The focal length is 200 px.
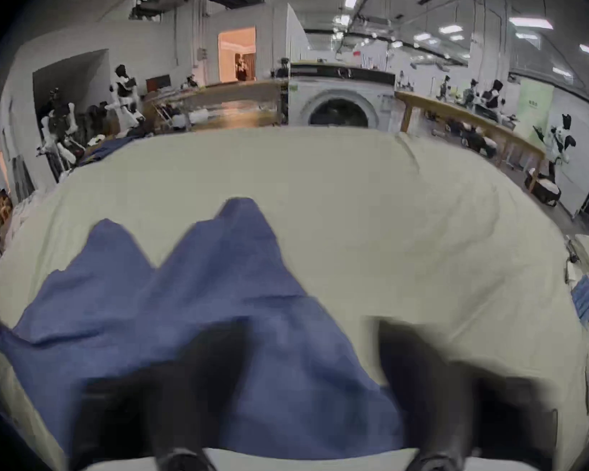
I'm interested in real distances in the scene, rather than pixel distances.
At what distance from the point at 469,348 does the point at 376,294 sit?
122mm

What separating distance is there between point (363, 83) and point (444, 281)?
3.498 feet

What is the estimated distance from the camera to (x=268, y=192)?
0.335 m

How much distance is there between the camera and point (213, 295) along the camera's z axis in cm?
13.4

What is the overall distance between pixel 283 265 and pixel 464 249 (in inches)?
10.16

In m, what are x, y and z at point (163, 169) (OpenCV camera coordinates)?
(-0.341, -0.166, 0.441)

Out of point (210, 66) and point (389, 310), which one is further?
point (210, 66)

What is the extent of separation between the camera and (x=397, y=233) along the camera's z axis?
0.843 ft

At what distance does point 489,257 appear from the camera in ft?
0.696

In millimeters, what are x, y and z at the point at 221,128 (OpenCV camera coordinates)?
(-524, -737, 1244)

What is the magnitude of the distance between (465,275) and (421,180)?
0.821 ft

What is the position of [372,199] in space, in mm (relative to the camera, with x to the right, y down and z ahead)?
(128, -59, 317)

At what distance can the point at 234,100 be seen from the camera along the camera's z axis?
1101 millimetres

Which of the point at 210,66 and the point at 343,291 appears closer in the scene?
the point at 343,291

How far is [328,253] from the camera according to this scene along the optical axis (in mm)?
236

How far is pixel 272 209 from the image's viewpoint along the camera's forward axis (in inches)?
11.81

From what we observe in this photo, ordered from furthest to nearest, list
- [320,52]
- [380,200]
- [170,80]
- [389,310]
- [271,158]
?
[320,52] > [170,80] > [271,158] > [380,200] > [389,310]

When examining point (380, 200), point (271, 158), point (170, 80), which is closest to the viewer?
point (380, 200)

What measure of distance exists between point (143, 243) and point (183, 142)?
1.723 ft

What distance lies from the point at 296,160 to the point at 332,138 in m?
0.207

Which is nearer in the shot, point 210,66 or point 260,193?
point 260,193

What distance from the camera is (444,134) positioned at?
3181mm

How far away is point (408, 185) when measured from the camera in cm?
35.5
